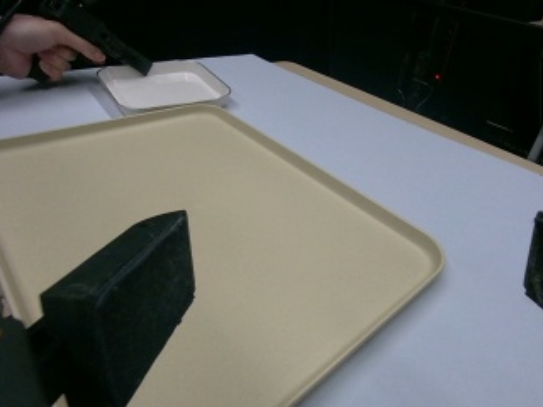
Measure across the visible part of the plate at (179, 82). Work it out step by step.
Physical size ≈ 15.6 cm
Edge pixels: (109, 89), (220, 80)
Size in the image = √((220 − 109)² + (89 − 80)²) = 111 px
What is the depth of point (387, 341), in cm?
23.9
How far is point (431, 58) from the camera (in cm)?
201.0
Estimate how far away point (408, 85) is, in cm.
199.5
